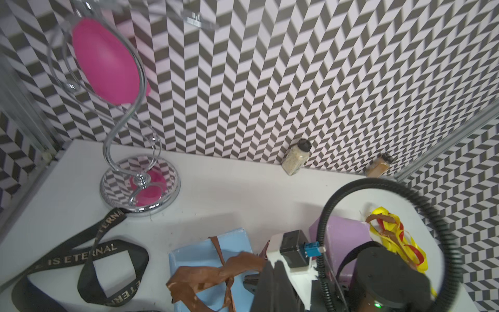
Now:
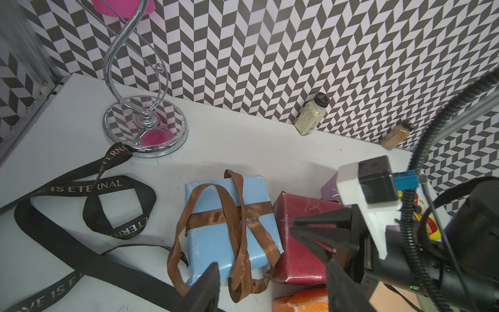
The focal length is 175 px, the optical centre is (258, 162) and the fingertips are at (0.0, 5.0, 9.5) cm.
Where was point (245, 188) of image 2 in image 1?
[225, 247]
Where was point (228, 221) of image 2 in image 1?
[212, 285]
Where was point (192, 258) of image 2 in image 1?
out of view
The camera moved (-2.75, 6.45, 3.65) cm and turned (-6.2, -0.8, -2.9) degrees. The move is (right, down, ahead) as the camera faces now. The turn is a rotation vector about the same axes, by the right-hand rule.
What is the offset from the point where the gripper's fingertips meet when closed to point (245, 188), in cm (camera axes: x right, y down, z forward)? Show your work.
Same point in image 1: (225, 247)
Lens distortion: small, but non-square pixels can throw off triangulation
Estimated depth ~ 31.1 cm
Right of the camera ~ -2.3 cm
Down from the camera ~ 4.3 cm
From the fingertips = (right, down, depth) - fingertips = (-2.3, 4.3, 31.1) - (0.0, 5.0, 9.5) = (-2.3, -0.7, 21.6) cm
Is that point where the fingertips would close? no
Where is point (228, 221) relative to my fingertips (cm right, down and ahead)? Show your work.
Same point in image 1: (212, 285)
Lens distortion: small, but non-square pixels can throw off triangulation
Estimated depth ~ 26.5 cm
Right of the camera ~ -4.6 cm
Down from the camera ~ 8.3 cm
From the fingertips = (right, down, depth) - fingertips = (-4.6, 8.3, 26.5) - (0.0, 5.0, 9.5) = (-4.6, 3.3, 17.0) cm
Is that point where the fingertips would close? no
